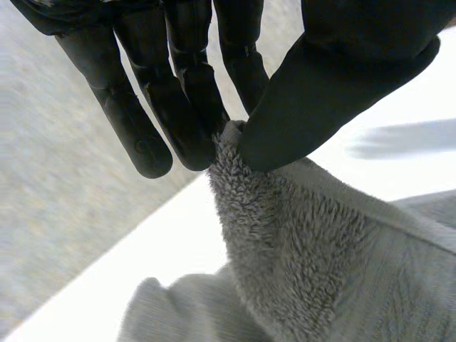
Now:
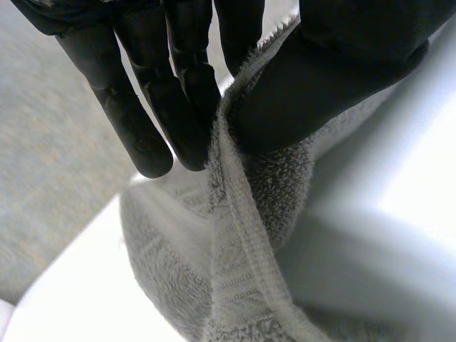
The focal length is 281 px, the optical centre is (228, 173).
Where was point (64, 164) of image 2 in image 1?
[50, 236]
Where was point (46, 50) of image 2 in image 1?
[52, 141]
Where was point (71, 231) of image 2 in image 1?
[46, 295]
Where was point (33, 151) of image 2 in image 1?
[26, 223]
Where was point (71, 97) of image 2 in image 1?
[67, 179]
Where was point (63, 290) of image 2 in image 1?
out of view
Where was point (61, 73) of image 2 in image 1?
[61, 160]
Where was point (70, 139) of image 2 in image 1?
[59, 214]
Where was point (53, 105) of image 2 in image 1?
[49, 185]
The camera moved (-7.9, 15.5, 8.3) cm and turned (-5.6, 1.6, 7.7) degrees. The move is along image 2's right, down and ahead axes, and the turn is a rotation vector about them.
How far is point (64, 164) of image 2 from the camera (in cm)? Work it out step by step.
Same point in image 1: (50, 236)
Lens distortion: small
Corrected for the turn = (50, 236) rotated by (5.6, -1.6, -7.7) degrees = (51, 232)
Parallax in y = 232 − 164 = 68 px
Pixels from centre = 232 − 173 = 59 px
Depth = (focal length × move down − pixels from centre × move ahead) ÷ parallax = (281 × 15.5 − 59 × 8.3) ÷ 68 = (4355.5 − 489.7) ÷ 68 = 3865.8 ÷ 68 = 56.9 cm
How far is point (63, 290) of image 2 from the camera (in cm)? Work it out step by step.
Same point in image 1: out of view, so can't triangulate
Depth ≈ 40.7 cm
